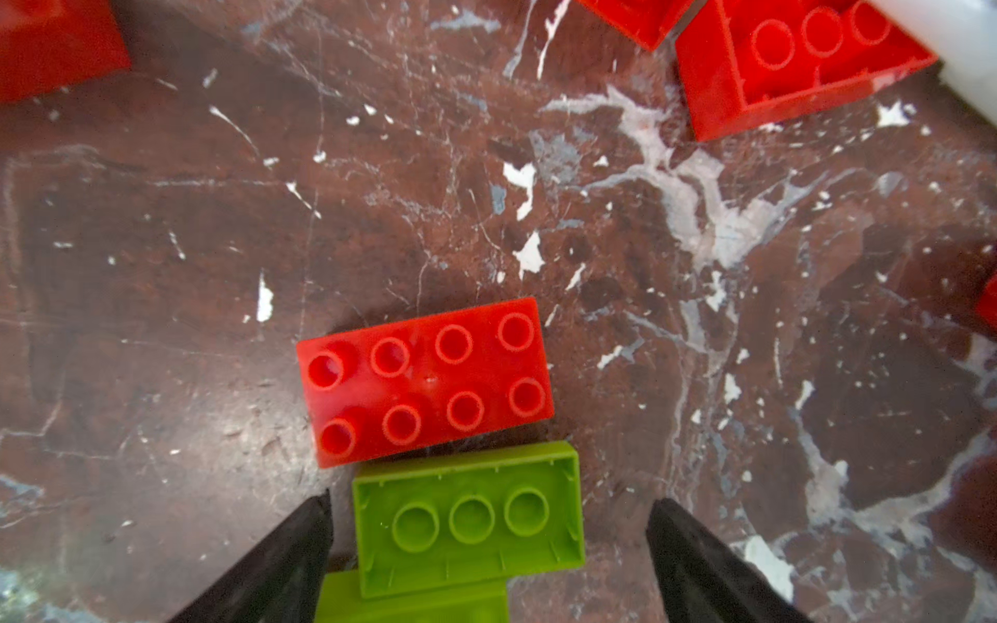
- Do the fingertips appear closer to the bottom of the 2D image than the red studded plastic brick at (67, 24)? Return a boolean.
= True
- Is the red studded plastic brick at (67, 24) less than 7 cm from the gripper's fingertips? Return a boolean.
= False
